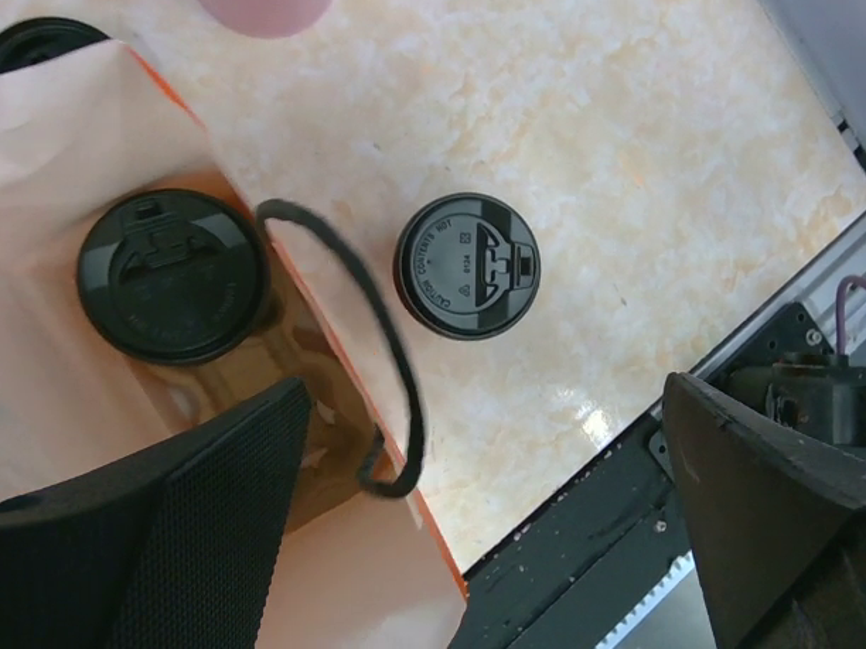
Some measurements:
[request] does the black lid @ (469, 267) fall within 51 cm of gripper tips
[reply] yes
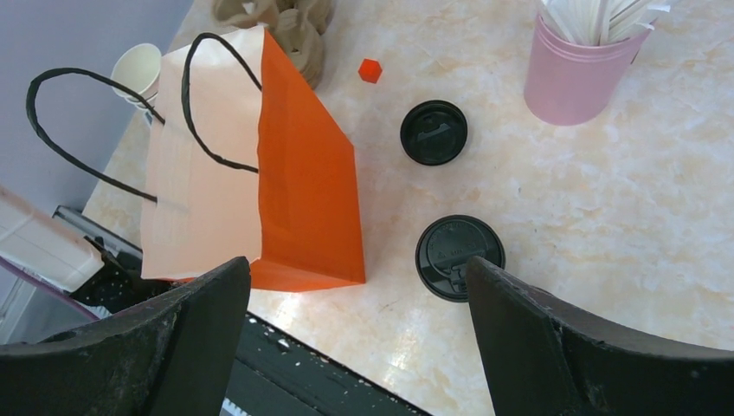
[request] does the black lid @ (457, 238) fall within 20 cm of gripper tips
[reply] no
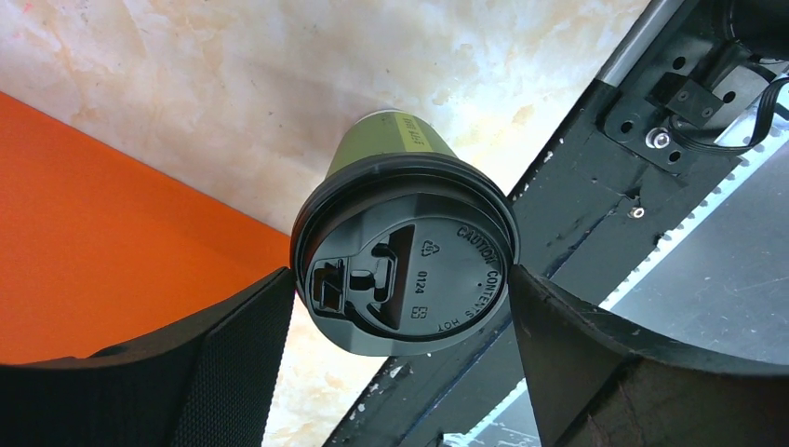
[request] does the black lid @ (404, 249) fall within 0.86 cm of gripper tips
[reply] no
